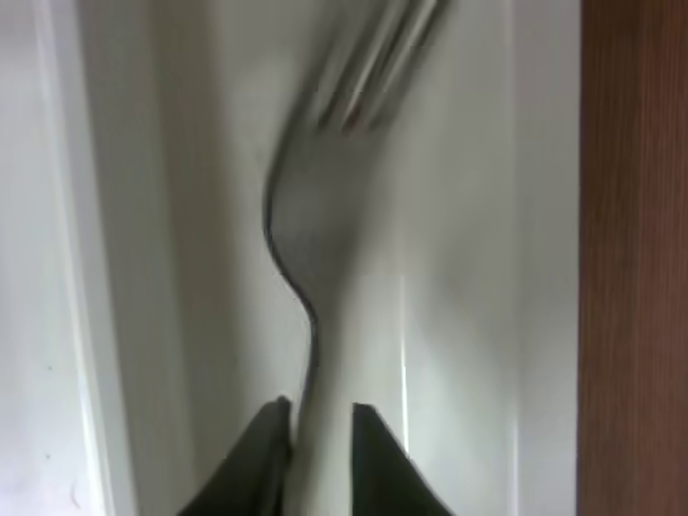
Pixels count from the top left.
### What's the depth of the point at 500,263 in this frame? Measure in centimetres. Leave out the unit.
12.9

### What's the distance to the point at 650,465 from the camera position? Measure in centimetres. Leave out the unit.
22.1

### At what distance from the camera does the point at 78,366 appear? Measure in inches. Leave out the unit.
5.3

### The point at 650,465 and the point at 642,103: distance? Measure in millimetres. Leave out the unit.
162

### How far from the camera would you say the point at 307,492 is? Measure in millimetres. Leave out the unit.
149

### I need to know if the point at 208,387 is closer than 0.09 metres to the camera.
No.

